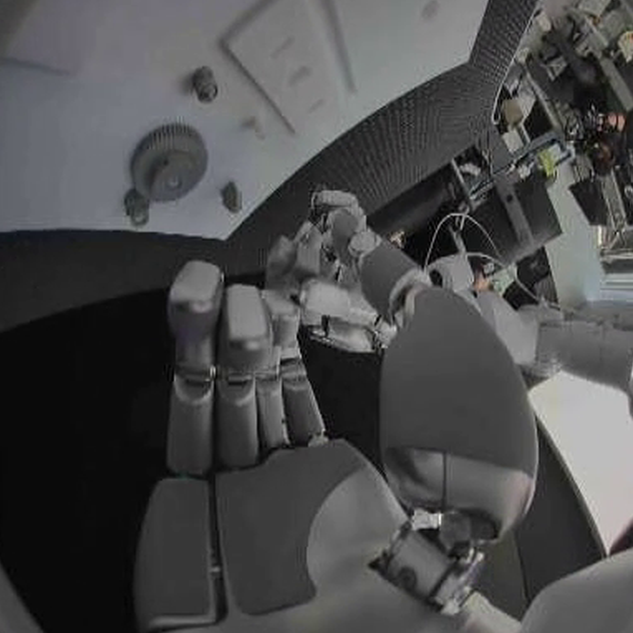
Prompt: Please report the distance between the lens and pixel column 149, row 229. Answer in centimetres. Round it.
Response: 19 centimetres

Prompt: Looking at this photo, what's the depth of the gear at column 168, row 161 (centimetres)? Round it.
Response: 12 centimetres

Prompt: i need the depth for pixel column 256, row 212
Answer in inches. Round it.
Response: 12 inches

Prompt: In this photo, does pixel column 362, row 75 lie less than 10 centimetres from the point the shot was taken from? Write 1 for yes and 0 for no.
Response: 0

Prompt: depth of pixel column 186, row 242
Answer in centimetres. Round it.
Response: 26 centimetres

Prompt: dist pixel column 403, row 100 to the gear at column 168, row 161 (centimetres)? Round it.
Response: 26 centimetres

